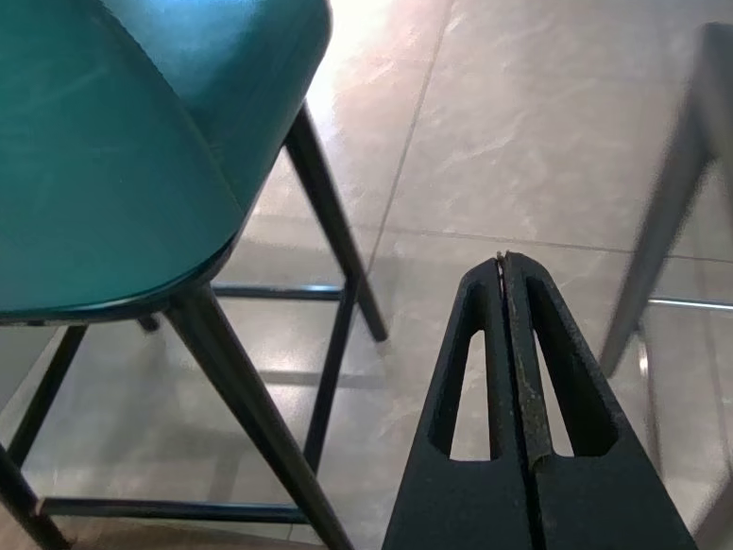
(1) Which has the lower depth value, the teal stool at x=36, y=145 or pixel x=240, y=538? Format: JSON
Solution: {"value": "teal stool at x=36, y=145"}
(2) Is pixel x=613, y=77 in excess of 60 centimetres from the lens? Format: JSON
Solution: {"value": true}
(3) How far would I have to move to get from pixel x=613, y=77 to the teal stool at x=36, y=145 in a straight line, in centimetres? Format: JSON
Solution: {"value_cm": 147.9}
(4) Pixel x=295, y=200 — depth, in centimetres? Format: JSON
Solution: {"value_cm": 130.4}
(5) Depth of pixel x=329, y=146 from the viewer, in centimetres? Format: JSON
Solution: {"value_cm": 141.1}
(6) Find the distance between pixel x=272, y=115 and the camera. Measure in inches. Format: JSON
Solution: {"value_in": 19.2}
